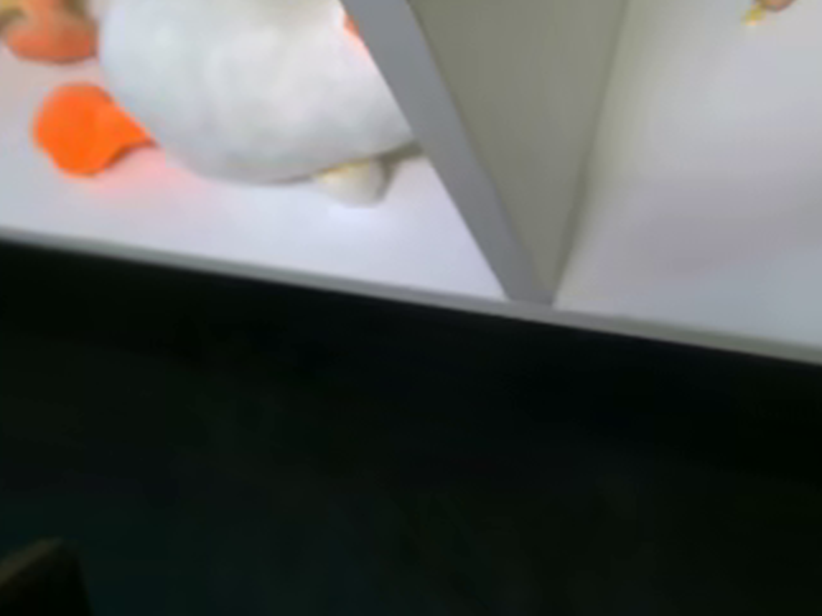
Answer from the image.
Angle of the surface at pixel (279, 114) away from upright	28°
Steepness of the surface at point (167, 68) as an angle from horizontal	48°
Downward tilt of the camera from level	59°
